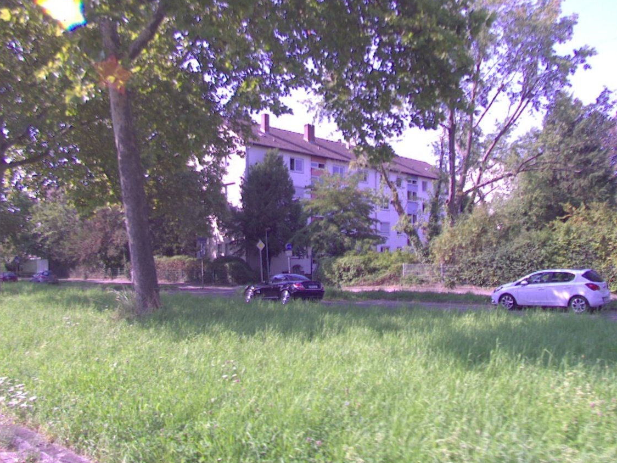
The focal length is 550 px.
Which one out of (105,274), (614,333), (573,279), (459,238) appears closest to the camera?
(614,333)

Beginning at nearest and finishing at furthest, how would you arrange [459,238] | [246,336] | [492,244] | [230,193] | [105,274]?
[246,336], [492,244], [459,238], [230,193], [105,274]

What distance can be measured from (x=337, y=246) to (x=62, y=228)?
4243 centimetres

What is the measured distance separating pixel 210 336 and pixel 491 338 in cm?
405

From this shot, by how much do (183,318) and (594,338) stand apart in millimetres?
6728

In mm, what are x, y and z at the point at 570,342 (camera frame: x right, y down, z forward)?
(3146, 1298, 6337)

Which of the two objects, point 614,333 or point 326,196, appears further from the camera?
point 326,196

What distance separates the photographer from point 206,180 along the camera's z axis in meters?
41.6

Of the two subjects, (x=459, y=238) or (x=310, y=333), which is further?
(x=459, y=238)

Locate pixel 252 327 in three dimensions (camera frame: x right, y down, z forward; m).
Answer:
(-0.91, 1.52, 8.97)

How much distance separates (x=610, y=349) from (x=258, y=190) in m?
42.8

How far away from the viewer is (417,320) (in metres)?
9.57

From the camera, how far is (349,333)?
8.06 metres

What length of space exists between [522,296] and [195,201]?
2776 centimetres

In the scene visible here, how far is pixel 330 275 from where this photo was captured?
3505 centimetres

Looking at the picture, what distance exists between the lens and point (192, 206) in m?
44.0

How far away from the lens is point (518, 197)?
3939cm

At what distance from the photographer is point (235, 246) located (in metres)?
45.9

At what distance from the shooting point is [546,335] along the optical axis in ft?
22.4

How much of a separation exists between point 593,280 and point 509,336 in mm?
11994

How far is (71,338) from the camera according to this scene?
866 cm

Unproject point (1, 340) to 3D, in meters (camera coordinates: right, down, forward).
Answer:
(-4.84, 1.69, 8.94)

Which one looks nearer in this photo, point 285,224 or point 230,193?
point 285,224
